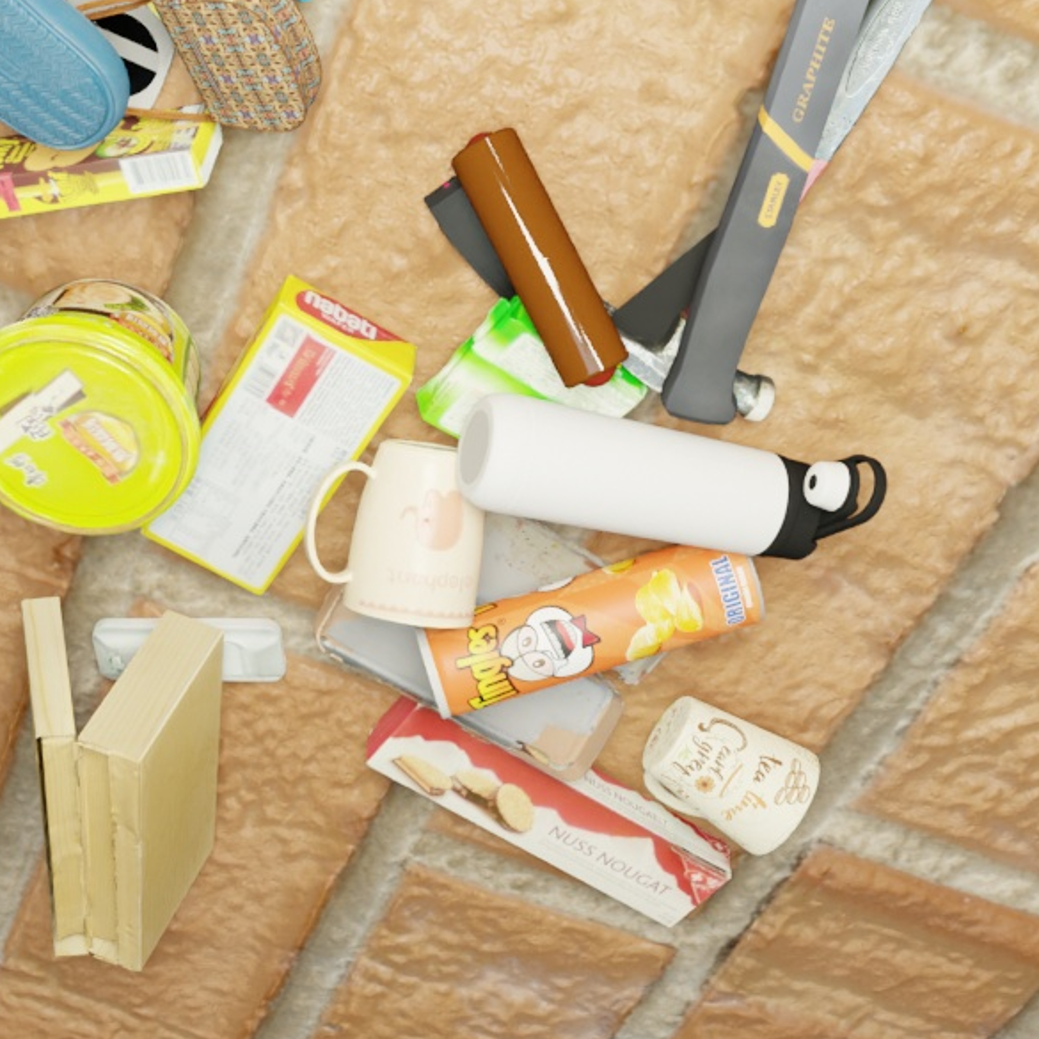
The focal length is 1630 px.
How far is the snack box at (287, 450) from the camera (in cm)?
101.8
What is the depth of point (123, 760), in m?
1.054
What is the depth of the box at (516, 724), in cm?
108.1
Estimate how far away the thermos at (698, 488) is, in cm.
94.7
